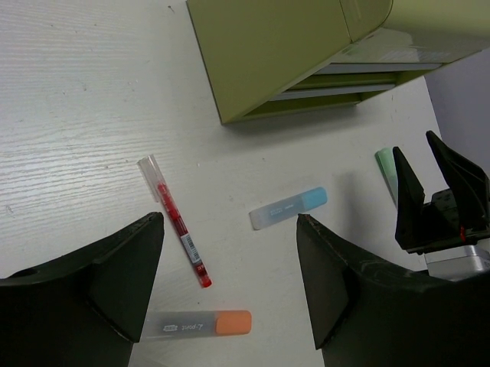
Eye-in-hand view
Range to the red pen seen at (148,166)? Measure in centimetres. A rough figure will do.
Somewhere near 29 cm.
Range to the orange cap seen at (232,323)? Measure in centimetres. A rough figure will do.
Somewhere near 30 cm.
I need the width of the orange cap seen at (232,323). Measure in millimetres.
Somewhere near 22 mm.
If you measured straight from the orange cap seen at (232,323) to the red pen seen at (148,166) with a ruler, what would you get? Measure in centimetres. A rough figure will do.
It's about 18 cm.
